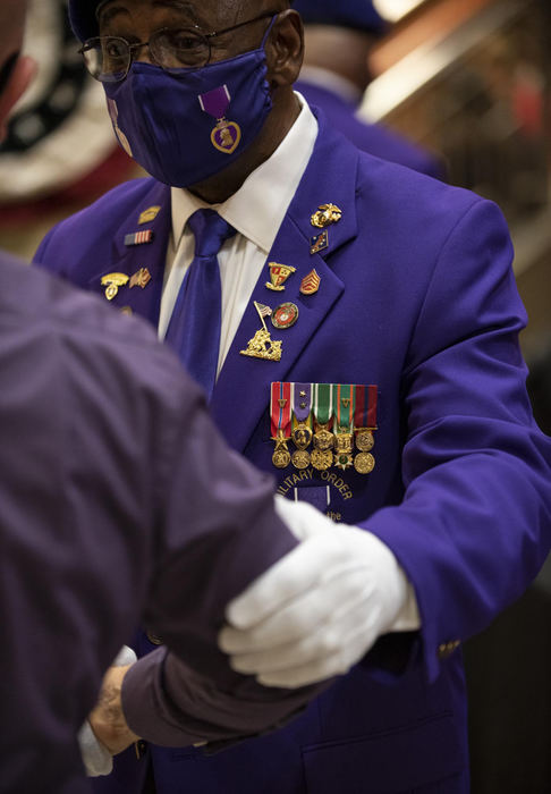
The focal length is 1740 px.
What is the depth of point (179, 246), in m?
1.347
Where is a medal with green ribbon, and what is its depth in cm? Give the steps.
Location: (344, 425)
Edges: (341, 383), (344, 470)
Apparent size = √((344 - 341)² + (470 - 383)²) = 87 px
Real size ≈ 6.2 cm
Depth = focal length · real size / apparent size = 1740 · 6.2 / 87 = 124.0 cm
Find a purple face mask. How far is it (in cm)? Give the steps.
Location: (191, 115)
Edges: (117, 136), (269, 93)
Apparent size = √((269 - 117)² + (136 - 93)²) = 158 px
Real size ≈ 11.7 cm
Depth = focal length · real size / apparent size = 1740 · 11.7 / 158 = 128.8 cm
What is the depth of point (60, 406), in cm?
87.4
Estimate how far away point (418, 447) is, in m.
1.190
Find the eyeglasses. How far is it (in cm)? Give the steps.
Location: (160, 45)
Edges: (85, 64), (278, 11)
Apparent size = √((278 - 85)² + (64 - 11)²) = 200 px
Real size ≈ 14.7 cm
Depth = focal length · real size / apparent size = 1740 · 14.7 / 200 = 127.9 cm
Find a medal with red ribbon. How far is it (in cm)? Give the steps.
Location: (365, 427)
Edges: (364, 473), (366, 386)
Apparent size = √((366 - 364)² + (473 - 386)²) = 87 px
Real size ≈ 6.3 cm
Depth = focal length · real size / apparent size = 1740 · 6.3 / 87 = 126.0 cm
